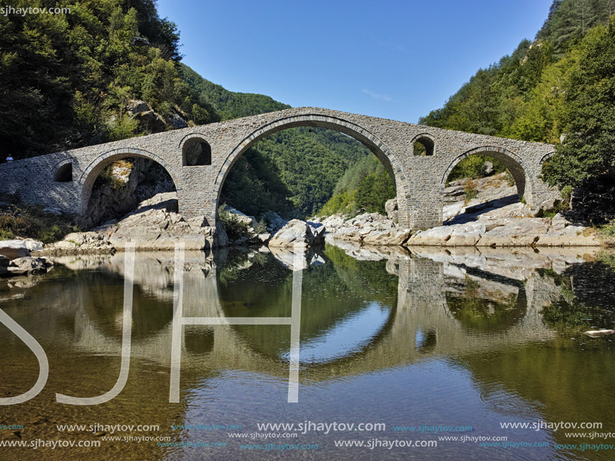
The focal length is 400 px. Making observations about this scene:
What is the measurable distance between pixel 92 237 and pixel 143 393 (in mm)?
16399

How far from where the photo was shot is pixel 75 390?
3.12 m

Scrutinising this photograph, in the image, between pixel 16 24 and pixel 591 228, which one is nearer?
pixel 591 228

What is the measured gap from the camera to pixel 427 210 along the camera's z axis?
67.6 feet

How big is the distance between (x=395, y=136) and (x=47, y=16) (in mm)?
19203

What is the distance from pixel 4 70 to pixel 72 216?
6612mm

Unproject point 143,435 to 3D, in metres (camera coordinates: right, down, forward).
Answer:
(-1.02, 1.28, 2.48)

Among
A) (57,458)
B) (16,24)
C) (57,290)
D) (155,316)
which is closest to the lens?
(57,458)

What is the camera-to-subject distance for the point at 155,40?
3501 centimetres

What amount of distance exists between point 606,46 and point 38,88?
25735 mm

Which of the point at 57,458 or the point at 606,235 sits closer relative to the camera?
the point at 57,458

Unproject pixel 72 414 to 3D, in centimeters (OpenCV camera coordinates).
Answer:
(-161, 126, 272)

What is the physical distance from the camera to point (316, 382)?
338 cm

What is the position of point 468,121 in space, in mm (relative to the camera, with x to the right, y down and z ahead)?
(13678, -9269, 33864)

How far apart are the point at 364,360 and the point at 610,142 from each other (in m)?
14.6

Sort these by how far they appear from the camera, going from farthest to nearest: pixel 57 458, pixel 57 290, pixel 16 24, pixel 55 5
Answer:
pixel 55 5
pixel 16 24
pixel 57 290
pixel 57 458

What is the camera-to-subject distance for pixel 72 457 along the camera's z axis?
2.24 metres

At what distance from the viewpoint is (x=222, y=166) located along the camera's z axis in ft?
66.0

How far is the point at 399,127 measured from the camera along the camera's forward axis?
816 inches

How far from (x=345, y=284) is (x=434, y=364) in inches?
198

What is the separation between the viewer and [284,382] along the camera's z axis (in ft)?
11.1

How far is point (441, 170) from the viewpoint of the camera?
2076 cm

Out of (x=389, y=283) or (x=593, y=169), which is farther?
(x=593, y=169)
